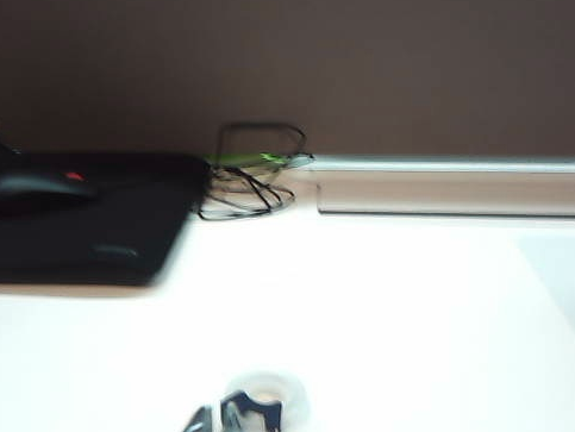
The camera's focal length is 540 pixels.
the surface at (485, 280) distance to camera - 45.7cm.
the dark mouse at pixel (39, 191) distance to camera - 51.8cm.
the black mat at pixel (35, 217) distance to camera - 50.7cm.
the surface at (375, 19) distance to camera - 59.3cm.
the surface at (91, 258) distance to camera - 44.0cm.
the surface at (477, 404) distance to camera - 33.1cm.
